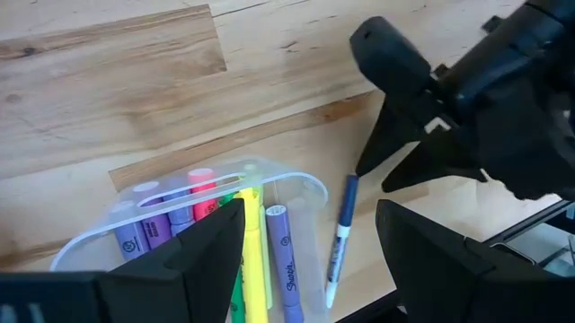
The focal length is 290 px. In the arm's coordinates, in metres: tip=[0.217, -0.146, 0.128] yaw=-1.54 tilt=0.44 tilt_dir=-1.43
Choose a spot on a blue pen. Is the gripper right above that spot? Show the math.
Blue pen: at (348, 205)
Going straight down, the gripper lands at: (231, 143)
Error right in the image ≈ 0.102 m
Error up in the image ≈ -0.066 m
Image right, in the arm's axes = (cos(yaw), sin(yaw)) = (cos(-1.54), sin(-1.54)) = (0.031, -1.000)
Image up, in the arm's axes = (-sin(yaw), cos(yaw)) = (1.000, 0.031)
Move = error right · image right + error up · image up = 0.102 · (0.031, -1.000) + (-0.066) · (1.000, 0.031) = (-0.063, -0.104) m
New position = tip + move = (0.217, -0.146) + (-0.063, -0.104) = (0.154, -0.250) m
Length of the move = √((-0.063)² + (-0.104)²) = 0.122 m
Lined up (within 0.02 m)? 0.122 ≥ 0.02, so no
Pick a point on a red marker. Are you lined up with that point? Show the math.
Red marker: at (200, 175)
Going straight down, the gripper lands at: (231, 143)
Error right in the image ≈ -0.027 m
Error up in the image ≈ -0.018 m
Image right, in the arm's axes = (cos(yaw), sin(yaw)) = (cos(-1.54), sin(-1.54)) = (0.031, -1.000)
Image up, in the arm's axes = (-sin(yaw), cos(yaw)) = (1.000, 0.031)
Move = error right · image right + error up · image up = -0.027 · (0.031, -1.000) + (-0.018) · (1.000, 0.031) = (-0.019, 0.026) m
New position = tip + move = (0.217, -0.146) + (-0.019, 0.026) = (0.198, -0.120) m
Length of the move = √((-0.019)² + 0.026²) = 0.032 m
Lined up (within 0.02 m)? 0.032 ≥ 0.02, so no
